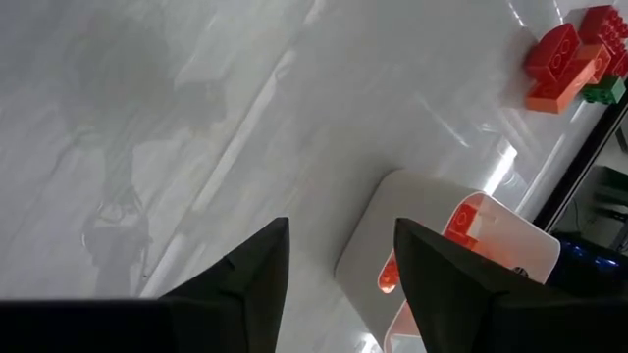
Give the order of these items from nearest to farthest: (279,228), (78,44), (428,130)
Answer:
1. (279,228)
2. (78,44)
3. (428,130)

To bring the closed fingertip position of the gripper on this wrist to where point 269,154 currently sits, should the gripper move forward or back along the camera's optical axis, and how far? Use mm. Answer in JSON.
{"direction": "forward", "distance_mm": 123}

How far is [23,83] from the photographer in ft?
0.520

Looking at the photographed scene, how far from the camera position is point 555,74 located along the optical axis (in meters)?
0.333

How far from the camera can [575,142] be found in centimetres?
43.7

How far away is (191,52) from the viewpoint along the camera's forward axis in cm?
18.9

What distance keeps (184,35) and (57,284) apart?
0.169m

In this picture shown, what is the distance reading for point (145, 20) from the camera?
173 millimetres

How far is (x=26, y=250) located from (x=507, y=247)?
1.376ft

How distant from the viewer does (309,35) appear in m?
0.219

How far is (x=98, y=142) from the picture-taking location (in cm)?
18.2

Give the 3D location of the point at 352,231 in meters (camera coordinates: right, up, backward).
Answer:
(0.037, -0.049, -0.294)

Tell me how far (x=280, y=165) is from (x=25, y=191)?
0.149 meters

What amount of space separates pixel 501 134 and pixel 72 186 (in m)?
0.391

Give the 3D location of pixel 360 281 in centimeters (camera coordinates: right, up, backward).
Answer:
(4.0, -8.5, -26.2)

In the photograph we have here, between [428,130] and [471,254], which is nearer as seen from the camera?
[471,254]

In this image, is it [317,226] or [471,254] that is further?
[317,226]

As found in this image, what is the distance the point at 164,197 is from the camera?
208 mm

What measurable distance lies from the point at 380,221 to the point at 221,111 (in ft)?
0.506

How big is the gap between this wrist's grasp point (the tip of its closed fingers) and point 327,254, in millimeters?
187

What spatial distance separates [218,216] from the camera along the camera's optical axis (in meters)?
0.230

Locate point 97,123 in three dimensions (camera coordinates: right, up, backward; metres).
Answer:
(-0.120, 0.031, -0.178)

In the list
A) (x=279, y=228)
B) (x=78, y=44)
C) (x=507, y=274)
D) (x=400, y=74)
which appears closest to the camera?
(x=507, y=274)

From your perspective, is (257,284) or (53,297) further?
(53,297)

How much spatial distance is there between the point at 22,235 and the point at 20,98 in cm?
7.7

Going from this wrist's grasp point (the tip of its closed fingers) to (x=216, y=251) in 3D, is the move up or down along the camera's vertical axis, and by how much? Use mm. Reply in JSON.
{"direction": "down", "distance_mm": 36}

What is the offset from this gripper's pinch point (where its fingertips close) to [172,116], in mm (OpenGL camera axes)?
(-95, 56, -86)
